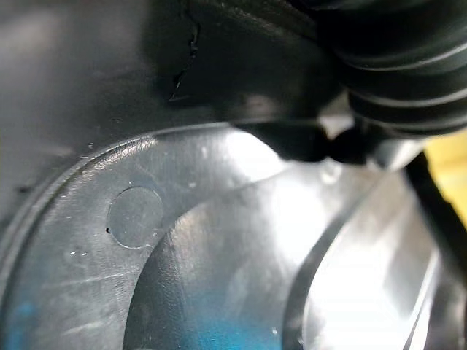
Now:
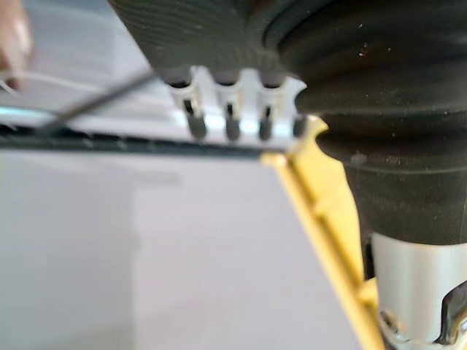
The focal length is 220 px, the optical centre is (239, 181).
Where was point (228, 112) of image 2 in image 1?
moved
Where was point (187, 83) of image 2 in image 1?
on the gripper
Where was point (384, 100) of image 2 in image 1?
on the gripper
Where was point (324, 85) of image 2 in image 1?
on the gripper
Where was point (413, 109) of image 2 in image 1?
on the gripper
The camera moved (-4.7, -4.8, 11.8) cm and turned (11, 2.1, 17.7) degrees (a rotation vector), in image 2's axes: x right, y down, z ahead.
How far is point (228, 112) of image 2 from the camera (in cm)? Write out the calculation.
In image 1: it moved, so can't triangulate
Depth ~ 15.0 cm
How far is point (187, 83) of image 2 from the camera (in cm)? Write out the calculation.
In image 1: it moves with the camera, so can't triangulate
Depth ~ 11.2 cm
